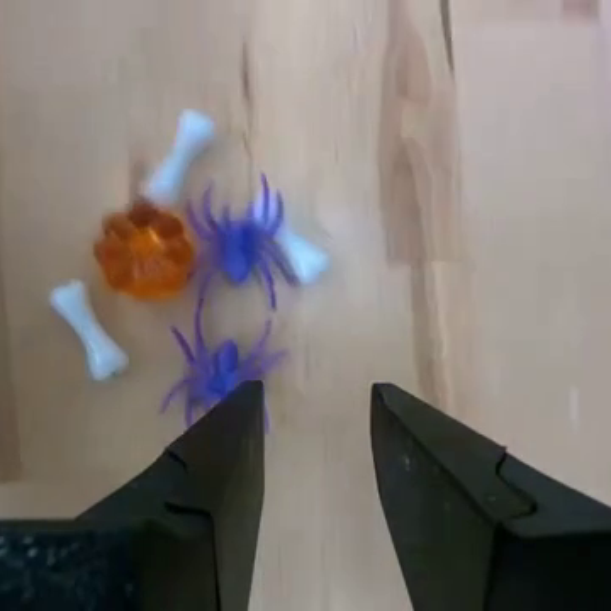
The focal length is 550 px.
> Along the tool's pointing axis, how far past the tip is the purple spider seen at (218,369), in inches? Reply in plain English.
In the gripper's forward direction, the gap from the tips to the purple spider seen at (218,369) measures 1.2 inches.
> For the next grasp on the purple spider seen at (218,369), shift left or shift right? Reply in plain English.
Horizontally, the purple spider seen at (218,369) is offset from the gripper to the left.
